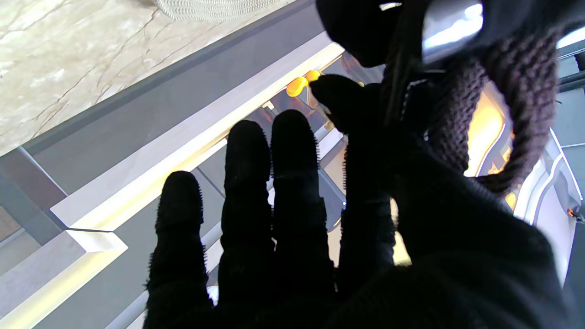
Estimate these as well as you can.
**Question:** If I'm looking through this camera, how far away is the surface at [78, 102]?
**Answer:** 0.31 m

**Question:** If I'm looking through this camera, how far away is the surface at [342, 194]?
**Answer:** 0.47 m

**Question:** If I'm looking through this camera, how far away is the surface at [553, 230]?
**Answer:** 0.84 m

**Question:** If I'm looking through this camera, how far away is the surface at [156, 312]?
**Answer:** 0.09 m

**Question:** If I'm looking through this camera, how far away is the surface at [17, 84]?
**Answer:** 0.22 m

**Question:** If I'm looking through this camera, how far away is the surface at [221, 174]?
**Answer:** 0.40 m

